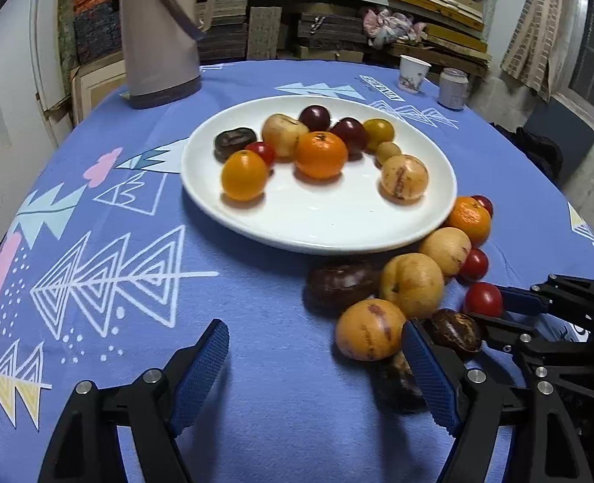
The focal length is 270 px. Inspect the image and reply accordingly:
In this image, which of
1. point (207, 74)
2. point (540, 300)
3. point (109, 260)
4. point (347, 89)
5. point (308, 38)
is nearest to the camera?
point (540, 300)

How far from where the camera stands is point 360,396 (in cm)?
12.6

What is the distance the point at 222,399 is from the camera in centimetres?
12.2

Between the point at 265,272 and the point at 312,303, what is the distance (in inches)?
1.53

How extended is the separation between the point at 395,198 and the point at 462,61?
65.05 inches

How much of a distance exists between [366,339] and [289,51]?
5.815 ft

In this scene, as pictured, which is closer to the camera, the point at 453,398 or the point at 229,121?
the point at 453,398

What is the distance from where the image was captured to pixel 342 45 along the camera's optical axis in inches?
45.19

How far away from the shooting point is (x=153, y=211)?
21.4 centimetres

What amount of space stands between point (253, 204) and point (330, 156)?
0.246 feet

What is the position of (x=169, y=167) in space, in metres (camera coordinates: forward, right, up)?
(0.260, -0.141, 0.081)

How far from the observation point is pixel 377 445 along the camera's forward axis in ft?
0.347

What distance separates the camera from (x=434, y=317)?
13.0 centimetres

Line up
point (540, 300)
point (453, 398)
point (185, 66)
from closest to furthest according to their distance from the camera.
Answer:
point (453, 398) → point (540, 300) → point (185, 66)

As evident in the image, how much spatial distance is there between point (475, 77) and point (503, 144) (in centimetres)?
154.6

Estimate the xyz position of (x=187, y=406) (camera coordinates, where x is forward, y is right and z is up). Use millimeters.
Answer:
(70, -37, -54)

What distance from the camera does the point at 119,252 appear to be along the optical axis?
0.601 feet

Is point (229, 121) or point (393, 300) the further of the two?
point (229, 121)

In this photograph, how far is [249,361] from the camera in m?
0.138

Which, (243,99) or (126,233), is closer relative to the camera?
(126,233)

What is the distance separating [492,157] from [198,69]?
22.36 inches

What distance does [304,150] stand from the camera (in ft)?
0.707

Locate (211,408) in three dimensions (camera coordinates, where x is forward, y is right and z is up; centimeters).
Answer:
(11.8, -4.8, -8.9)
